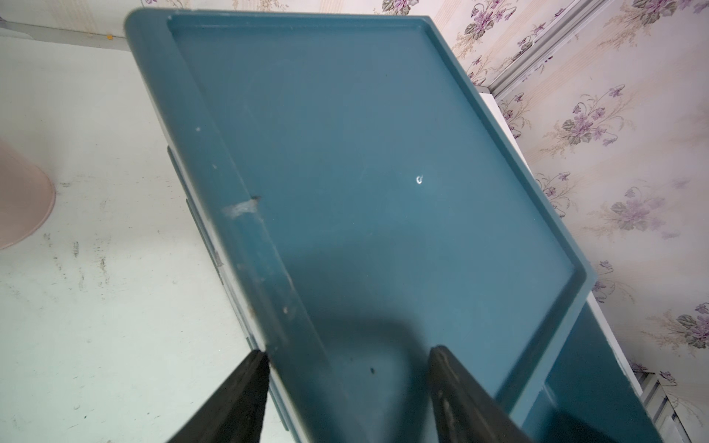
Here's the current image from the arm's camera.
(1) How far is point (x=534, y=280) from where the picture was taken? I need it in cm. Answer in a sentence.
Solution: The distance from the camera to point (x=534, y=280) is 14.3 centimeters.
(2) how far is point (x=361, y=68) from point (x=443, y=22) in real life
I need it in cm. Answer in a sentence.
Solution: The Euclidean distance from point (x=443, y=22) to point (x=361, y=68) measures 48.0 centimeters.
(3) What's the range from the camera to point (x=214, y=382)? I need it in cm. Answer in a sentence.
Solution: From the viewpoint of this photo, point (x=214, y=382) is 23.5 centimeters away.
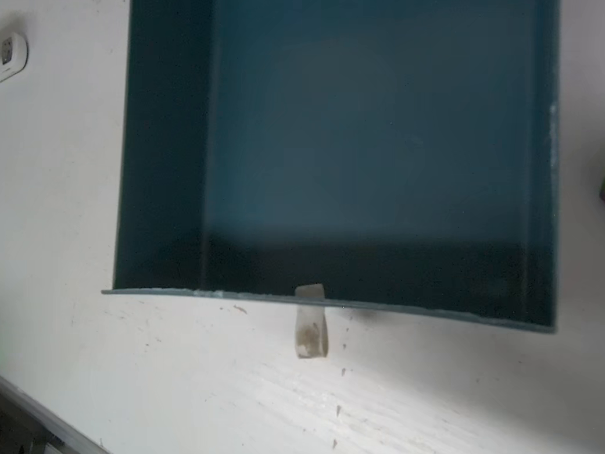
(4) How far is point (x=160, y=358) from where the picture was taken? I need it in cm. Answer in a sentence.
Solution: The distance from the camera to point (x=160, y=358) is 24.7 centimeters.
(5) how far is point (x=3, y=334) from point (x=146, y=29) in real life
I need it in cm. Answer in a sentence.
Solution: The Euclidean distance from point (x=146, y=29) to point (x=3, y=334) measures 26.5 centimeters.
(6) What's the range from the camera to point (x=146, y=29)? I need it in cm. Answer in a sentence.
Solution: From the viewpoint of this photo, point (x=146, y=29) is 20.5 centimeters away.
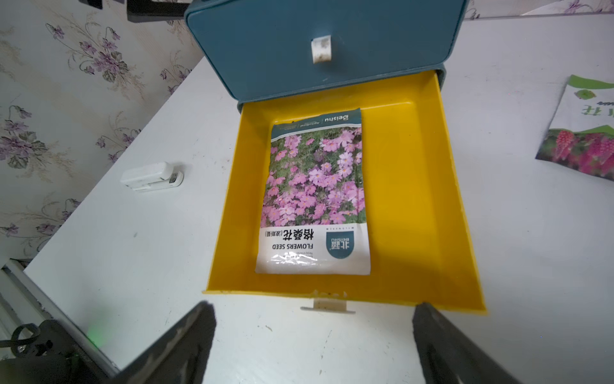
(7) How far is point (x=134, y=124) from where the picture was taken? I need it in cm. Answer in a sentence.
Solution: The distance from the camera to point (x=134, y=124) is 55.4 centimeters.
(8) how far is point (x=425, y=61) from point (x=405, y=174) in real life
I need it in cm. Answer in a sentence.
Solution: The Euclidean distance from point (x=405, y=174) to point (x=425, y=61) measures 9.0 centimeters.
(9) What's the range from the camera to point (x=405, y=174)? I need it in cm. Answer in a sentence.
Solution: From the viewpoint of this photo, point (x=405, y=174) is 21.0 centimeters away.
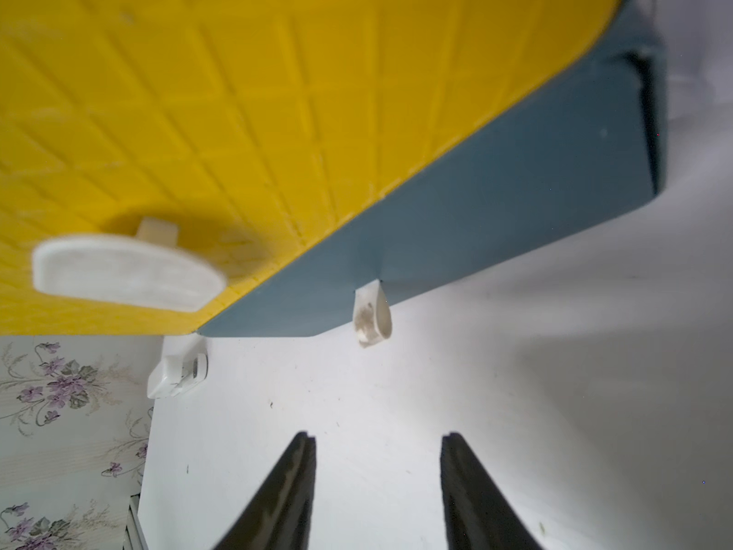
(10) How far is point (x=36, y=416) from where the picture was taken? I need it in cm. Answer in a sentence.
Solution: The distance from the camera to point (x=36, y=416) is 45.4 centimeters.
(11) how far is point (x=681, y=481) from point (x=241, y=190) in real life
I need it in cm. Answer in a sentence.
Solution: The Euclidean distance from point (x=241, y=190) to point (x=681, y=481) measures 13.2 centimeters.
(12) What's the range from the camera to point (x=584, y=295)? I need it in cm. Answer in a sentence.
Solution: From the viewpoint of this photo, point (x=584, y=295) is 10.4 centimeters away.
